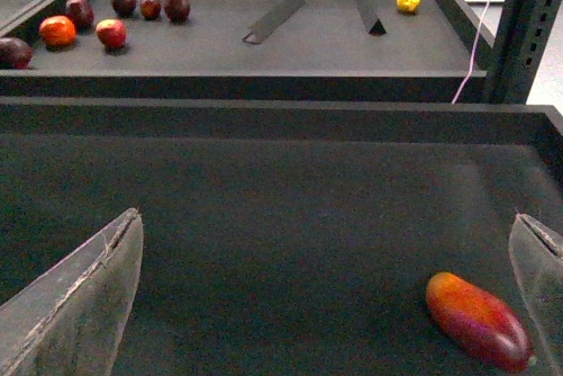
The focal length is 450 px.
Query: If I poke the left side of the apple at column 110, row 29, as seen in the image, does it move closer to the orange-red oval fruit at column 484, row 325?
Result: Yes
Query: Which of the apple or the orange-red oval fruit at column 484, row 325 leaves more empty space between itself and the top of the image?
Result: The orange-red oval fruit
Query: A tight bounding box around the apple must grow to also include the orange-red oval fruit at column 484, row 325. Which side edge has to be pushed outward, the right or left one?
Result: Right
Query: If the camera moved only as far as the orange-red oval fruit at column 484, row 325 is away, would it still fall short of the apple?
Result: Yes
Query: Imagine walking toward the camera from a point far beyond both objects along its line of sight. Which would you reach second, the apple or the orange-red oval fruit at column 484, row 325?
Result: The orange-red oval fruit
